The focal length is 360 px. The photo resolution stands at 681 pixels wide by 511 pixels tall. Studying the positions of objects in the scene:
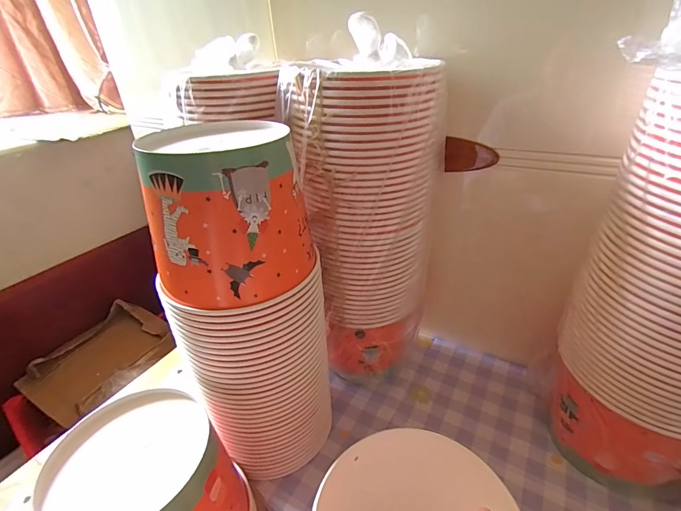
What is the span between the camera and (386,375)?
0.570 metres

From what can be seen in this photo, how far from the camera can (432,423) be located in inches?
19.77

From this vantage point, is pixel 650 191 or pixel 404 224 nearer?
pixel 650 191

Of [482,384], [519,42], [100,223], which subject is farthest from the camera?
[100,223]

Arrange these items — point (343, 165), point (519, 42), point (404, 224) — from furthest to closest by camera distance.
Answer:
point (519, 42) → point (404, 224) → point (343, 165)

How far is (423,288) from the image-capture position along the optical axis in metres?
0.504

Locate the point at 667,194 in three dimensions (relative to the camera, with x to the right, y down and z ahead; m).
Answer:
(0.248, -0.047, 0.274)

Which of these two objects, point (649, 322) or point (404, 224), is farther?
point (404, 224)

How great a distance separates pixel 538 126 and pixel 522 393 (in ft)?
2.466

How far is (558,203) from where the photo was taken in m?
0.832

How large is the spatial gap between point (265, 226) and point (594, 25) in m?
0.944

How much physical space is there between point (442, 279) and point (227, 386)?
729 millimetres

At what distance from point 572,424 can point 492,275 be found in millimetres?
533

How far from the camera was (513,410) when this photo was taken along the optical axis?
1.692ft

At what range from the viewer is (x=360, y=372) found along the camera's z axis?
21.27 inches

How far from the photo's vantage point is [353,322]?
1.565 feet

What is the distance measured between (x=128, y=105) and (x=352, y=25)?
2.580 ft

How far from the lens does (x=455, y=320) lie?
97.0 centimetres

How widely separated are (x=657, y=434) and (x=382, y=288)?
0.306 meters

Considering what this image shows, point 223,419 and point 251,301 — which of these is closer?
point 251,301

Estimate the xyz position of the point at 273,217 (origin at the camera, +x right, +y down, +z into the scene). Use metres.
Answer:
(-0.057, -0.032, 0.306)

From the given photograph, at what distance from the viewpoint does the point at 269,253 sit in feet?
1.024

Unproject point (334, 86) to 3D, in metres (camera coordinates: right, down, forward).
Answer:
(-0.005, -0.160, 0.340)
